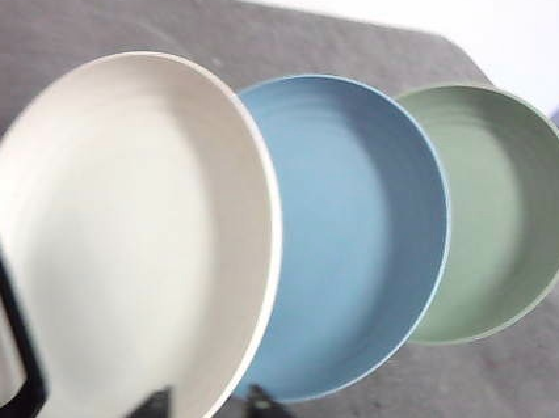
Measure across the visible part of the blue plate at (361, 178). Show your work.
Actual size ≈ 18.2 cm
Edge pixels: (342, 386), (345, 81)
Apparent size = √((345 - 342)² + (386 - 81)²) = 305 px
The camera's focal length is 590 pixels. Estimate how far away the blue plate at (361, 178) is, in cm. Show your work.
Depth = focal length × actual size / apparent size = 590 × 18.2 / 305 = 35.2 cm
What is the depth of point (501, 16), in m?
1.044
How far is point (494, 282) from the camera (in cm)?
44.0
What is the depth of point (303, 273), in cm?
37.5
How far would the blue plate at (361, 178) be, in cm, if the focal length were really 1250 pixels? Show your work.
Depth = focal length × actual size / apparent size = 1250 × 18.2 / 305 = 74.6 cm
